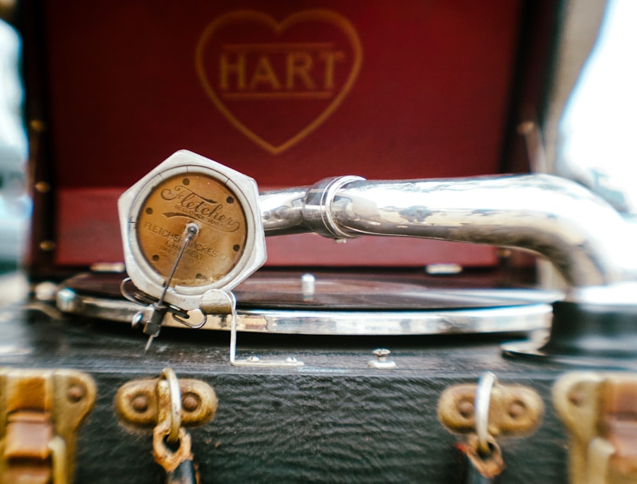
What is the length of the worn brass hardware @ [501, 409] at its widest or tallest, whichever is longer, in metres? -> about 0.043m
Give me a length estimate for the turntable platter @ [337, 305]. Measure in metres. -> about 0.250m
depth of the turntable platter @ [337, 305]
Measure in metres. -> about 0.301m
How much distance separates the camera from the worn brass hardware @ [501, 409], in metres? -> about 0.256m
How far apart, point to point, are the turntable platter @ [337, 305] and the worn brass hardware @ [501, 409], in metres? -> about 0.088m
